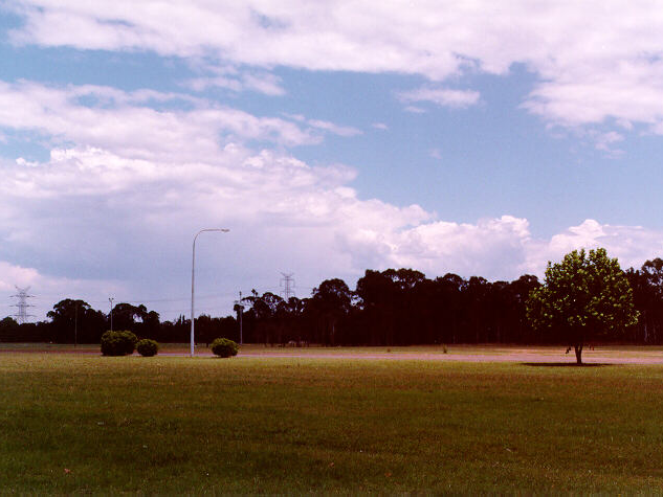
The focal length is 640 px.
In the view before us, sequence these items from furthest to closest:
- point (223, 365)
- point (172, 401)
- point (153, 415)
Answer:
1. point (223, 365)
2. point (172, 401)
3. point (153, 415)

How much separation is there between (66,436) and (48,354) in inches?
2001

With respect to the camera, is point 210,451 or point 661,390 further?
point 661,390

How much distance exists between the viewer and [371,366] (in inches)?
1397

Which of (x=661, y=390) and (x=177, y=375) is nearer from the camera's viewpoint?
(x=661, y=390)

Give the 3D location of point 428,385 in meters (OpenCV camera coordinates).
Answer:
(3.41, 4.81, 22.53)

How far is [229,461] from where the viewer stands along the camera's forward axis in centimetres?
1019

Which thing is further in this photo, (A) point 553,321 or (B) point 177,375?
(A) point 553,321

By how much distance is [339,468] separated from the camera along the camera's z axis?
9.79 meters

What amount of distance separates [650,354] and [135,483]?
6780cm

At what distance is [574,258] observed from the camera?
4078cm

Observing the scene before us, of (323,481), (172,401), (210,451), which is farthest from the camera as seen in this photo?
(172,401)

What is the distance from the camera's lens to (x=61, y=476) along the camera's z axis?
30.9 feet

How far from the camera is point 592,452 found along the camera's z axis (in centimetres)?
1104

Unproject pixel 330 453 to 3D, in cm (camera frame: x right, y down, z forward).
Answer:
(-2, 344, 1078)

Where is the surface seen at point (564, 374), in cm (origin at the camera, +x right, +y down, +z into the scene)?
(1095, 592, 3027)

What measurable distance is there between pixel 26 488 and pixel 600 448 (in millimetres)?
9311

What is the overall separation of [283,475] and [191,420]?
5.19 m

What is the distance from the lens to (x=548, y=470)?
972cm

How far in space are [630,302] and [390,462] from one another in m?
35.6

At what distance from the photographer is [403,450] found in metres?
11.1

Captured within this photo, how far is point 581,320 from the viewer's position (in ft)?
127

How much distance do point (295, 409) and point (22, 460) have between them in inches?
266
